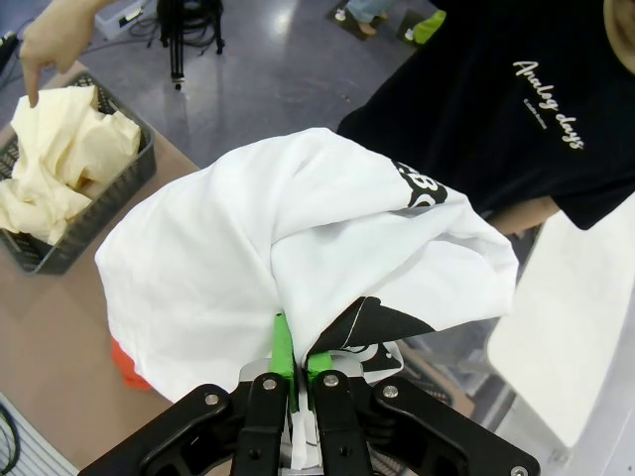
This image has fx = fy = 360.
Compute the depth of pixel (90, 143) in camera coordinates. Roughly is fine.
458 mm
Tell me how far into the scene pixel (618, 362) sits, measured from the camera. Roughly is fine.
1230 mm
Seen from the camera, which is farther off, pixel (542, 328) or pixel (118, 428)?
pixel (542, 328)
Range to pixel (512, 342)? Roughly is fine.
772 mm
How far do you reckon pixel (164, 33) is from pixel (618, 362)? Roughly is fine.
2725 mm
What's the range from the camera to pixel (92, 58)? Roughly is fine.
1427 mm
